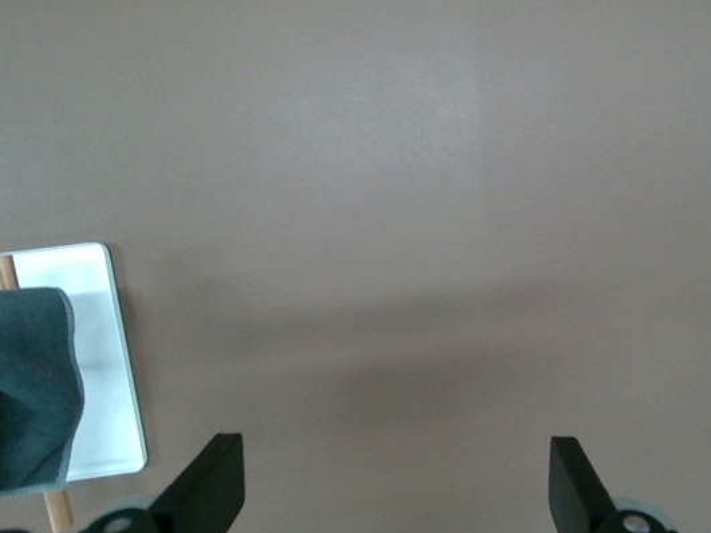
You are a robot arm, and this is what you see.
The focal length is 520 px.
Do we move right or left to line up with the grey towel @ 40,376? left
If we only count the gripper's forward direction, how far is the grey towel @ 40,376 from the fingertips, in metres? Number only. 0.247
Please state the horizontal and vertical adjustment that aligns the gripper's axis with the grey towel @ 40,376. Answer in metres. left by 0.308 and down by 0.064
